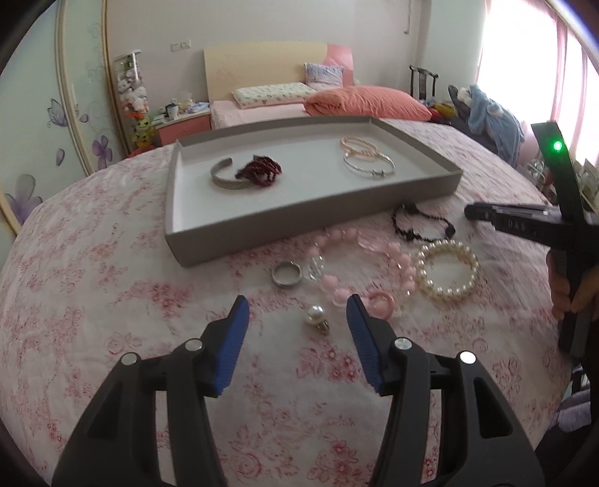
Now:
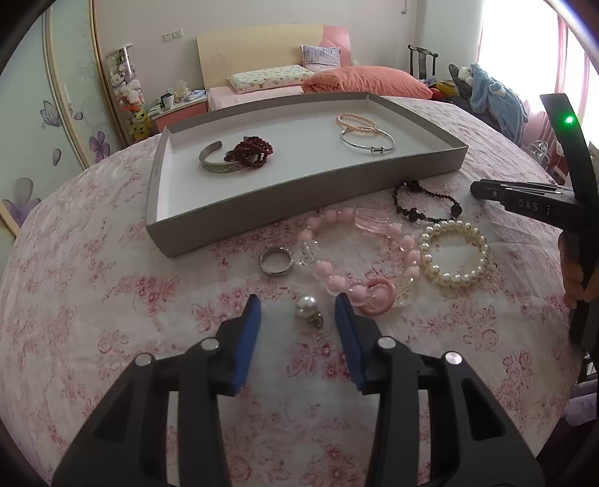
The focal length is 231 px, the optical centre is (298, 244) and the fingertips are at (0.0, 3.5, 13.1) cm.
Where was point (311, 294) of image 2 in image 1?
[318, 304]
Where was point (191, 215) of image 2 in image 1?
[207, 229]
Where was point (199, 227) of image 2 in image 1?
[216, 240]
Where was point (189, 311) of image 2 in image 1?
[204, 317]
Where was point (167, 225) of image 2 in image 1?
[184, 236]
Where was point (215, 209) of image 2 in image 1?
[229, 224]
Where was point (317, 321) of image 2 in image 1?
[324, 328]
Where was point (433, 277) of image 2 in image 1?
[427, 291]
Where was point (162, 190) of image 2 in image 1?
[176, 202]
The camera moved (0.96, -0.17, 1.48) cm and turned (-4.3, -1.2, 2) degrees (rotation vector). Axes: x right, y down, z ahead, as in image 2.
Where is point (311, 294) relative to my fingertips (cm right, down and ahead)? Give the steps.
Same point in image 1: (318, 304)
Lens distortion: small
Corrected for the turn = (318, 304) rotated by (4.3, 1.2, -2) degrees = (324, 285)
Parallax in x = 324 - 311 = 13 px
Pixels from centre = 324 - 298 = 26 px
Depth = (focal length · move right - pixels from centre · move ahead) / parallax = (231 · 0.96 - 26 · 1.48) / 13 = (221.76 - 38.48) / 13 = 183.28 / 13 = 14.1 cm
Right of the camera = (x - centre x) · depth / focal length = (311 - 298) · 14.1 / 231 = 0.8 cm
Down from the camera = (y - centre y) · depth / focal length = (294 - 244) · 14.1 / 231 = 3.1 cm
Offset = (right, down, depth) - fingertips = (0.8, 3.1, 14.1) - (0.0, 3.5, 13.1) = (0.8, -0.4, 1.0) cm
Between the fingers? maybe
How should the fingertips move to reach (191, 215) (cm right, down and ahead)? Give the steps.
Same point in image 1: (207, 229)
Lens distortion: too large to triangulate
Depth by eye ≈ 13.0 cm
Right of the camera ≈ -6.6 cm
Down from the camera ≈ -1.7 cm
Offset = (right, down, depth) - fingertips = (-6.6, -1.7, 13.0) - (0.0, 3.5, 13.1) = (-6.6, -5.2, -0.1) cm
Between the fingers? no
